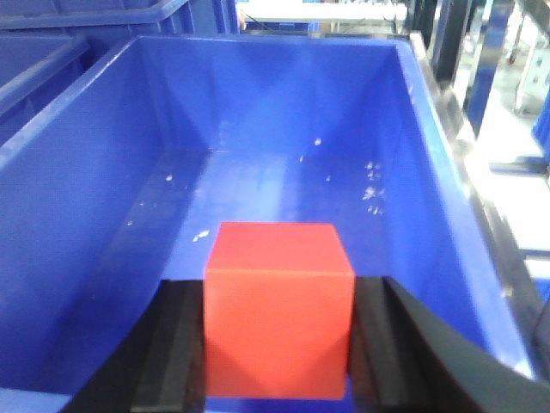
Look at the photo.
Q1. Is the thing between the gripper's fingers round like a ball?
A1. No, the thing between the fingers is shaped like a block, with flat faces and fairly straight edges.

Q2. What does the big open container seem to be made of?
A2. It seems to be made of plastic.

Q3. Please compute the straight-line distance between the point at 477,255 and the red block located at 278,306. I need it in centimetres. Answer in JSON.
A3. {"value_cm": 19.1}

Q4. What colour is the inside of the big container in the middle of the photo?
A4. The inside of the container is dark blue.

